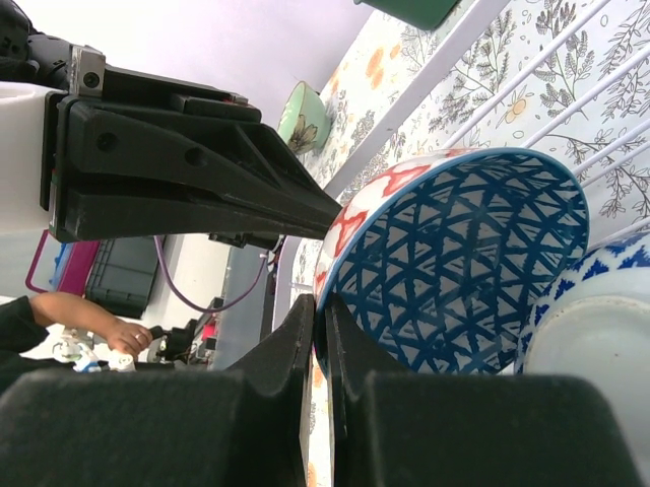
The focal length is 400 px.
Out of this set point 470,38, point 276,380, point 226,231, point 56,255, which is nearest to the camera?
point 276,380

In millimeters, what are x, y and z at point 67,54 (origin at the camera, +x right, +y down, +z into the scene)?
(-135, -101, 206)

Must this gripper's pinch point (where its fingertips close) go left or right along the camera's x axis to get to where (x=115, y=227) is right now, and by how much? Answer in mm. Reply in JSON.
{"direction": "left", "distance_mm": 86}

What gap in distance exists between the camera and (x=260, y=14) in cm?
65.3

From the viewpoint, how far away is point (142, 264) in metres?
2.373

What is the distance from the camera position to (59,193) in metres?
0.154

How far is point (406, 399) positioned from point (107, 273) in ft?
8.531

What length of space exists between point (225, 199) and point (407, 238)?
83 millimetres

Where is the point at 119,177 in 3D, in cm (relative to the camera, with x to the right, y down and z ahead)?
(-8.4, -2.9, 16.2)

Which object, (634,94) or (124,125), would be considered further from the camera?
(634,94)

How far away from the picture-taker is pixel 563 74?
0.242 meters

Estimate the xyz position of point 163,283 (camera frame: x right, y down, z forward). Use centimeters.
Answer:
(-97.9, 21.5, 239.7)

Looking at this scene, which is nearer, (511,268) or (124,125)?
(124,125)

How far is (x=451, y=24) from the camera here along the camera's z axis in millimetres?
375

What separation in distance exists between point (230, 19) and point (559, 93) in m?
0.596

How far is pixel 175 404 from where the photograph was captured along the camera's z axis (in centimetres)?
3.2

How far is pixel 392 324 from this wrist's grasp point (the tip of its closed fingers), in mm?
56

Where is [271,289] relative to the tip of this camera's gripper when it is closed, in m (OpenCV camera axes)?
(-0.090, 0.052, 0.531)

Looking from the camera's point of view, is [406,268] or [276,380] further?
[406,268]

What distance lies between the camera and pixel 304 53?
0.713 metres

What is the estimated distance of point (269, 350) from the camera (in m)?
0.089

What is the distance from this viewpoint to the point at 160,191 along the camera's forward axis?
17.1 cm

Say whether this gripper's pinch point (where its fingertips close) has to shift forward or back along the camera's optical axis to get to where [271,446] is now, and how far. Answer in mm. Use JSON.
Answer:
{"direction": "back", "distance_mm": 93}

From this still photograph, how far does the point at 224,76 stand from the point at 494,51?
59.8cm

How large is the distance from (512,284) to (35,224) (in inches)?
8.49

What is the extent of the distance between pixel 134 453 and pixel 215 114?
0.188 m

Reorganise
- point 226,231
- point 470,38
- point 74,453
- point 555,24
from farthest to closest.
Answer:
1. point 555,24
2. point 226,231
3. point 470,38
4. point 74,453
